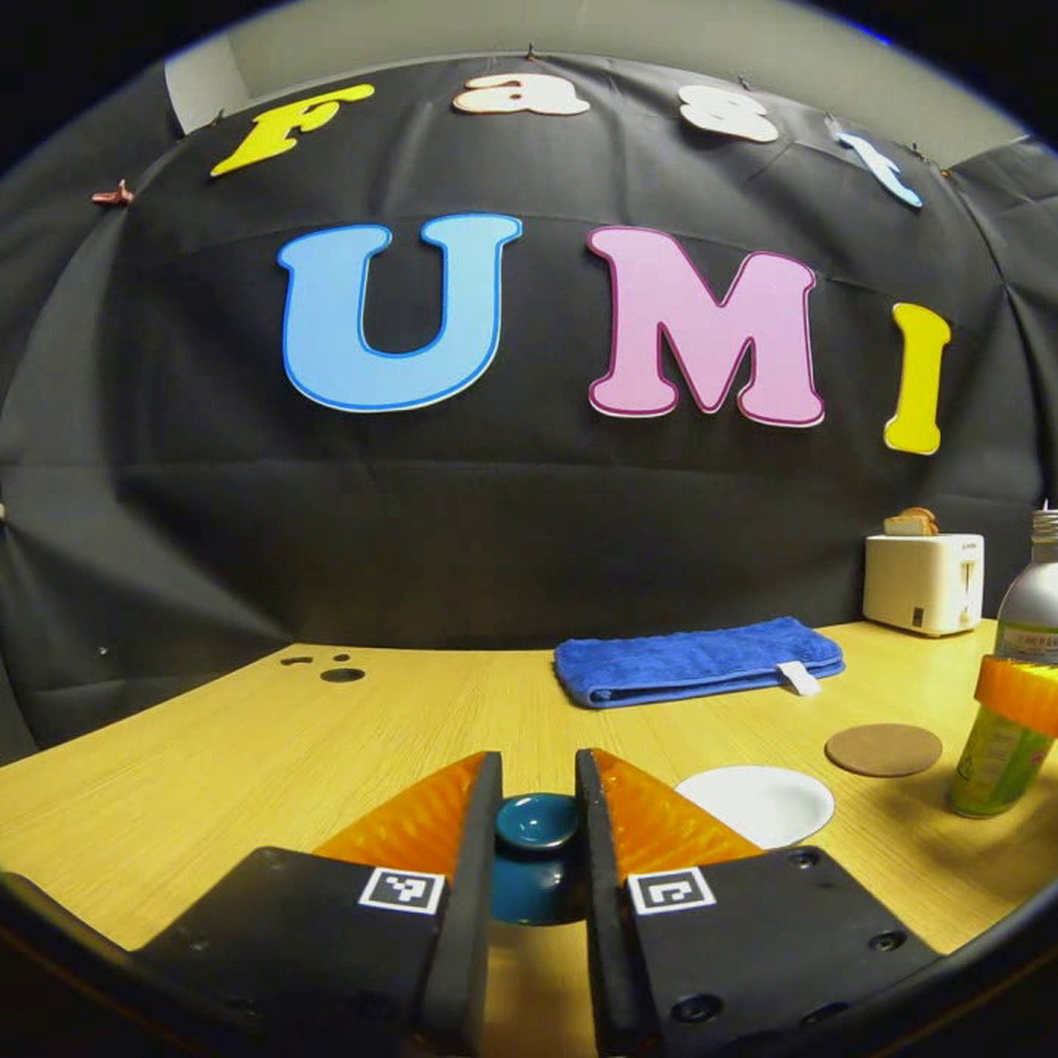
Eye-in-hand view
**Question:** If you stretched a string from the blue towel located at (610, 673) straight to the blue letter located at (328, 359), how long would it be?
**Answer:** ~55.2 cm

